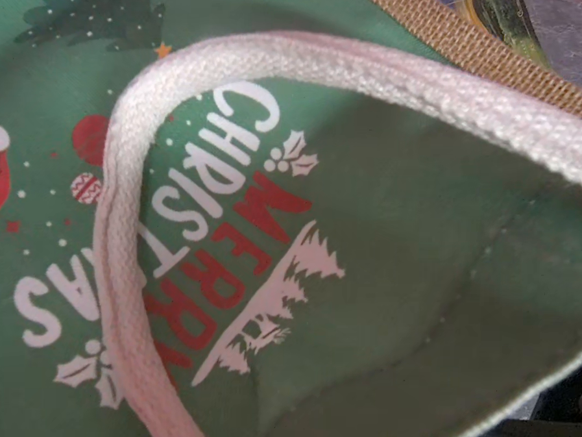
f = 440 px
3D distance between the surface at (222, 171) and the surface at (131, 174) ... 3.6 centimeters
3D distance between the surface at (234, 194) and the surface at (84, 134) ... 7.4 centimeters
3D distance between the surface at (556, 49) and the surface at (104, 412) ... 57.3 centimeters
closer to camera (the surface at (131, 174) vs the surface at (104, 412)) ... The surface at (104, 412)
